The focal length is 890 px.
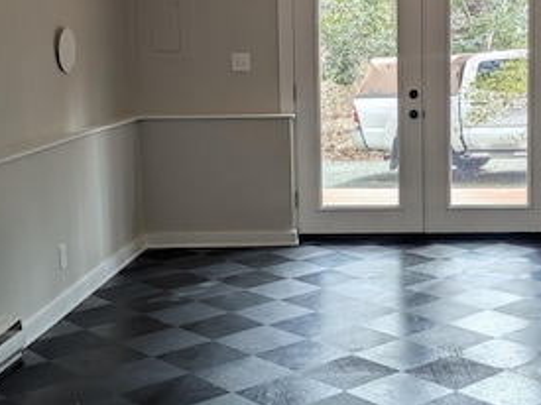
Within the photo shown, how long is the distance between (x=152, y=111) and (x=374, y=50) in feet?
4.79

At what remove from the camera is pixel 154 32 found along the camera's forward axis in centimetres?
568

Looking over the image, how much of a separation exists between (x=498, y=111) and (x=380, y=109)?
0.75 metres

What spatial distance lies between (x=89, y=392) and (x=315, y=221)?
2548mm

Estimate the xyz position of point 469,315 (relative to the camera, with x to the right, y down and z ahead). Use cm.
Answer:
(94, 54, 416)

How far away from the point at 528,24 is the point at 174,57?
2234 millimetres

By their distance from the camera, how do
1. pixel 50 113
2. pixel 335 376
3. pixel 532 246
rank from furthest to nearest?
pixel 532 246 → pixel 50 113 → pixel 335 376

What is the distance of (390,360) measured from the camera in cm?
364

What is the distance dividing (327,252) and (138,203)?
1234mm

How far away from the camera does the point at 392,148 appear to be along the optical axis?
5632 millimetres

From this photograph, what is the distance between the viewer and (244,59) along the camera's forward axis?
564cm

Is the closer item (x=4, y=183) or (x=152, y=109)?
(x=4, y=183)

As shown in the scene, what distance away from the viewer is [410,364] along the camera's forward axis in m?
3.58

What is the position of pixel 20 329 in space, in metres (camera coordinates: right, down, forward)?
(-1.01, 0.52, 3.88)

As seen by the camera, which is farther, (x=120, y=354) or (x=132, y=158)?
(x=132, y=158)

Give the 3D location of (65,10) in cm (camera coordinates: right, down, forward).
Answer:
(-103, -98, 468)

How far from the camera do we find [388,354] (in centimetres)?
370

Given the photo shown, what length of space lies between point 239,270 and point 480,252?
1448mm

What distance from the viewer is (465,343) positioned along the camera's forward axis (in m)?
3.79

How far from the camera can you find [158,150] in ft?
18.9

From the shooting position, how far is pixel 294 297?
181 inches

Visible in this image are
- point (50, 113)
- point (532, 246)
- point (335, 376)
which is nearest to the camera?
point (335, 376)
